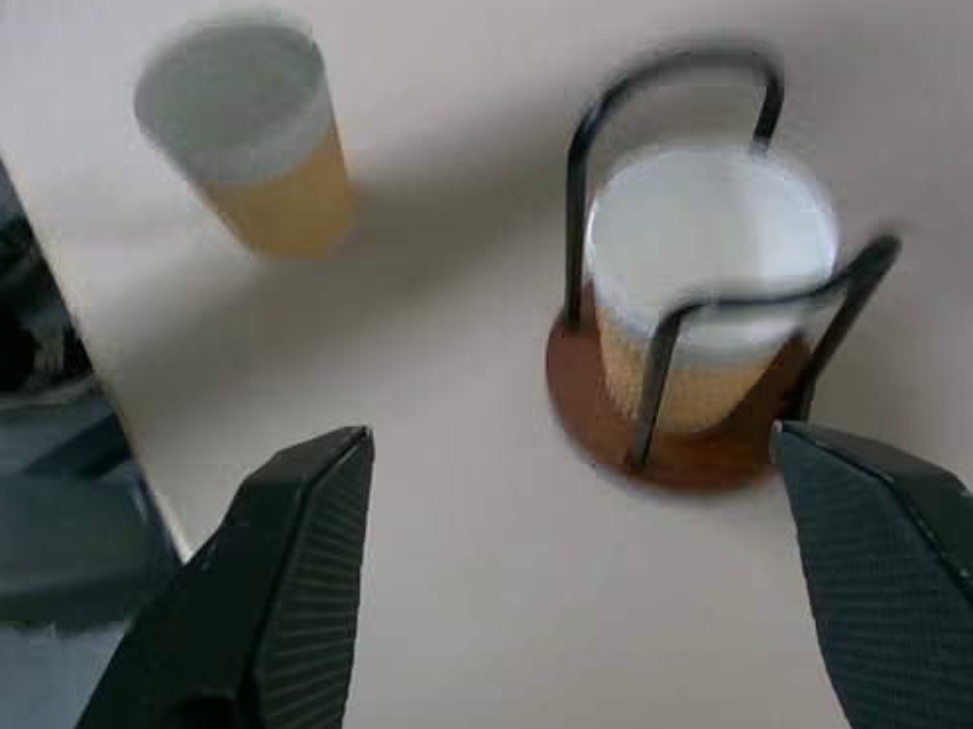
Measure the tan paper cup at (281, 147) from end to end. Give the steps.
Real span ≈ 10.1 cm
Edge pixels: (183, 35), (349, 224)
Span in the image = sqrt((349 - 183)^2 + (224 - 35)^2) = 252 px
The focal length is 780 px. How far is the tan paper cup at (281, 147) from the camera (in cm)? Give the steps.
Depth = focal length * real span / span in the image = 780 * 10.1 / 252 = 31.3 cm
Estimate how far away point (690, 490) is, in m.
0.284
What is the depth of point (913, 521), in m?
0.072
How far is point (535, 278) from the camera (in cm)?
34.0
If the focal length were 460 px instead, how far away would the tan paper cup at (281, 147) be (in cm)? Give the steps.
Depth = focal length * real span / span in the image = 460 * 10.1 / 252 = 18.4 cm
